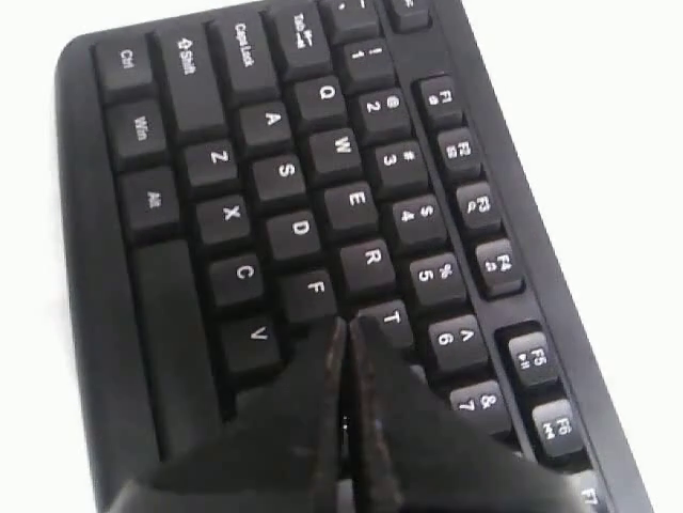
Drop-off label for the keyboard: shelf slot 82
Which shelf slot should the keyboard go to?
The keyboard should go to shelf slot 82.
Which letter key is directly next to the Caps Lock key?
The A key
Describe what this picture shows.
A black computer keyboard lies turned sideways on a white surface, with dark gripper fingers reaching in from the bottom of the view.
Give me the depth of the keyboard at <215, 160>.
about 16.1 cm
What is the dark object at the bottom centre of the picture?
The gripper's fingers
